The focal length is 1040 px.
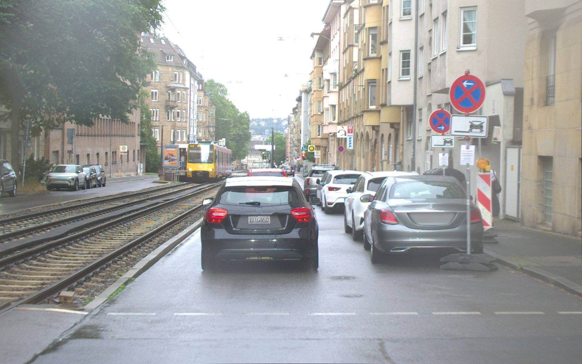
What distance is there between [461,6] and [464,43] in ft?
3.80

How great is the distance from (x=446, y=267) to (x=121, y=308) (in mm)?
6416

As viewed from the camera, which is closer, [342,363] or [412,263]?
[342,363]

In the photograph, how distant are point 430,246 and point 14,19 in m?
19.3

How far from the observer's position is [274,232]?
14.9 m

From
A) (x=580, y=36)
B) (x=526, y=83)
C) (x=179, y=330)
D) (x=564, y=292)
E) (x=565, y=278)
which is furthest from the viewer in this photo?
(x=526, y=83)

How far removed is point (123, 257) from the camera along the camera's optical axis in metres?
18.5

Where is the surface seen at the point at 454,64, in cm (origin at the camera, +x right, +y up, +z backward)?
(523, 357, -3281)

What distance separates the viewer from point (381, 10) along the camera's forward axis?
63.4 metres

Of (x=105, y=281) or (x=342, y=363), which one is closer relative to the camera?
(x=342, y=363)

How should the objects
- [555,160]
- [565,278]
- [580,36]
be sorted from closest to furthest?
1. [565,278]
2. [580,36]
3. [555,160]

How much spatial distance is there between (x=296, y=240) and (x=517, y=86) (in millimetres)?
15920

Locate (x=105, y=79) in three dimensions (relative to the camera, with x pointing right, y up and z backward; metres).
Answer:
(-9.34, 4.95, -52.73)

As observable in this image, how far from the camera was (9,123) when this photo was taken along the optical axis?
6272 centimetres

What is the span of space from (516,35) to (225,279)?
19.1 metres

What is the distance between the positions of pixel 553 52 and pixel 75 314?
16.7 meters

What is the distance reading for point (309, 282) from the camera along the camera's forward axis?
14654 mm

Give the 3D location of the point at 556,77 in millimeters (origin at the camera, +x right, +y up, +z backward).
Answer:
(6324, 2374, -24596)

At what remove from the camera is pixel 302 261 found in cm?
1478

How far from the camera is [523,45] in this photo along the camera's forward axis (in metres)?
31.3

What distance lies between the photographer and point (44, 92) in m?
53.1

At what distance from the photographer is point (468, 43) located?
32.1 metres

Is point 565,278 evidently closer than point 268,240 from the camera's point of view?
Yes
